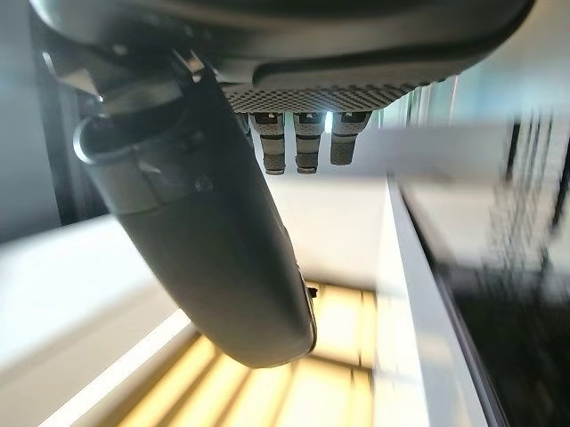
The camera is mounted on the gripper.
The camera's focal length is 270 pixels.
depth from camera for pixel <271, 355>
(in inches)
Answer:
3.6
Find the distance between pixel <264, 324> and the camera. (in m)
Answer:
0.081
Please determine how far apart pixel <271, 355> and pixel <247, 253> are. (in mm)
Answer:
44
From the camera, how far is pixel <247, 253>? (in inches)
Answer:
2.7
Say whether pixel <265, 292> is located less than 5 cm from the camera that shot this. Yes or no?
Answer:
No
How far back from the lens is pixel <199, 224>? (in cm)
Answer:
6.0
